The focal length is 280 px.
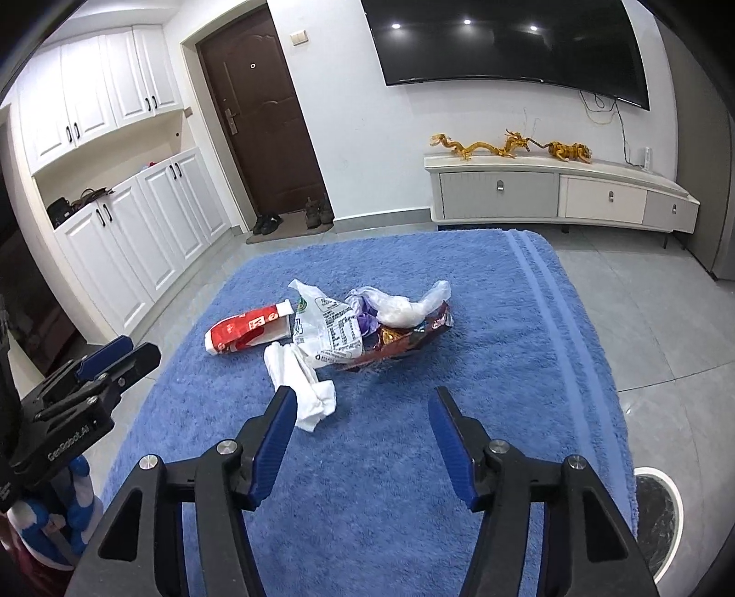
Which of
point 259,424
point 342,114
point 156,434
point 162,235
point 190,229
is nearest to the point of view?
point 259,424

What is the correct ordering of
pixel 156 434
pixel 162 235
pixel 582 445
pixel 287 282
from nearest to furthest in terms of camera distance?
pixel 582 445
pixel 156 434
pixel 287 282
pixel 162 235

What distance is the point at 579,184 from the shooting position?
91.0cm

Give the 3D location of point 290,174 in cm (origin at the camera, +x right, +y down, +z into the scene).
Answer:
(-59.9, -119.3, 205.2)

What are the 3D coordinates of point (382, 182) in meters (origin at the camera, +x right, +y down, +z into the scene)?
(0.109, -0.763, 1.432)

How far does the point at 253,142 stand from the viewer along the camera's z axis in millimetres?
1882

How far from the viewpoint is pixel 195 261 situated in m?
1.867

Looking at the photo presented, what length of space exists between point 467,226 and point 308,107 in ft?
3.456

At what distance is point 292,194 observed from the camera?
7.121 feet

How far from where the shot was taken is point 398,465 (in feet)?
0.665

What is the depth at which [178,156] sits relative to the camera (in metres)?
1.540

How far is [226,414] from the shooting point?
0.277 metres

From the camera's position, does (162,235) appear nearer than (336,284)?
No

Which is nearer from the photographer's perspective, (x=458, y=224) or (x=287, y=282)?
(x=287, y=282)

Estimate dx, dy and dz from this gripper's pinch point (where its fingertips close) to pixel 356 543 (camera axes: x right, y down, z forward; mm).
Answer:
(-6, 128, 30)

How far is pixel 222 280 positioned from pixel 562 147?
212.5cm

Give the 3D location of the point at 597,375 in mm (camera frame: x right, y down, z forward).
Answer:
(226, 54, 199)

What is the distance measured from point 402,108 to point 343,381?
1413 millimetres

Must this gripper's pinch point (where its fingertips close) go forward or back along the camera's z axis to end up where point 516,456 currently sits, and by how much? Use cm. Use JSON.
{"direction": "back", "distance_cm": 6.2}

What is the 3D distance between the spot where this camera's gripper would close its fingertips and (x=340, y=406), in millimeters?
138

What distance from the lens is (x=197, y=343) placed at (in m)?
0.391

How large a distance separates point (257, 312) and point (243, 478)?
29.6 cm

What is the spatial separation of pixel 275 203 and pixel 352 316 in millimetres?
2350

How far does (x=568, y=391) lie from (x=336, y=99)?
1.559m

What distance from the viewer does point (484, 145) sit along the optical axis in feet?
3.511

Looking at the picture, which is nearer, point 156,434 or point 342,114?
point 156,434

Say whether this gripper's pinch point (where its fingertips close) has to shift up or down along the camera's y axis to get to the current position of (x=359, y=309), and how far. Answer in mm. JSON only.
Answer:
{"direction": "up", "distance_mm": 48}
